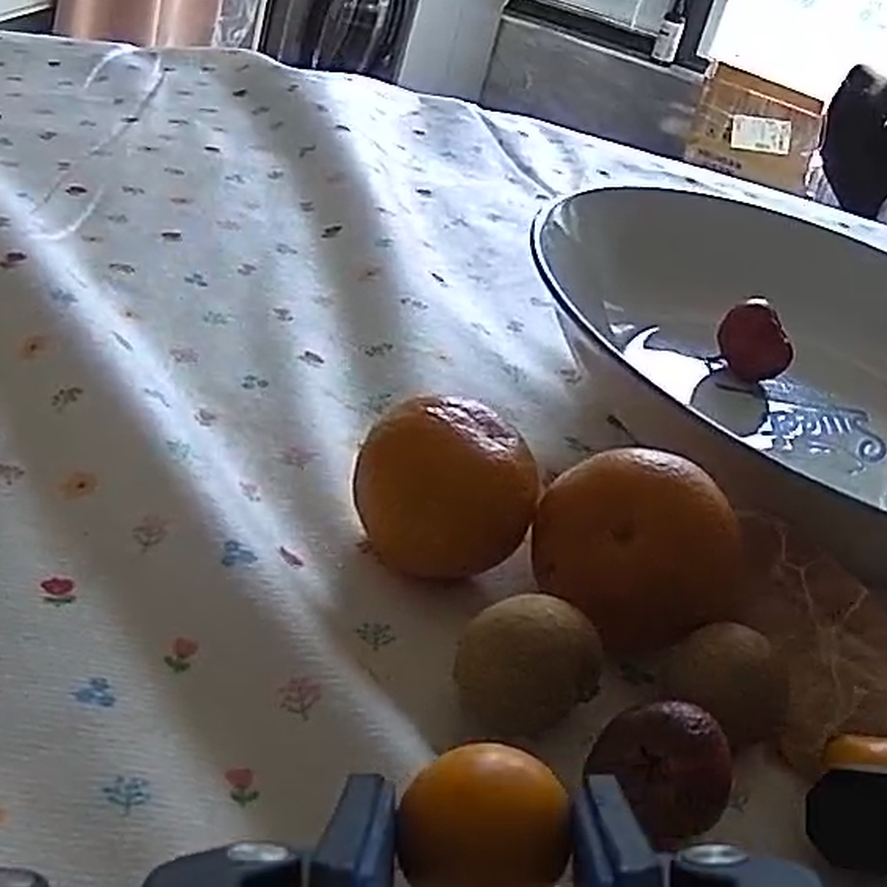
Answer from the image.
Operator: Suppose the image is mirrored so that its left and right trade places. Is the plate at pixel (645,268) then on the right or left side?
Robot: Left
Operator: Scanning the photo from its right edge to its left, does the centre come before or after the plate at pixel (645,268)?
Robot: After
